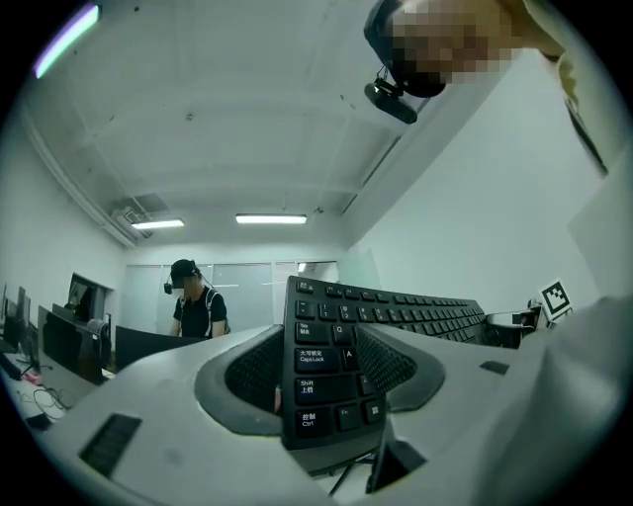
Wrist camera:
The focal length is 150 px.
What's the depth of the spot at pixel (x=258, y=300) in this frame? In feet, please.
8.3ft.
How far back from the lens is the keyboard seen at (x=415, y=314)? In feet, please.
0.4ft.
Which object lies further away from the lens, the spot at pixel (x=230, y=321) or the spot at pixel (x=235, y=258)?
The spot at pixel (x=235, y=258).
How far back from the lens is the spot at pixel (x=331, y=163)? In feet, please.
6.2ft.
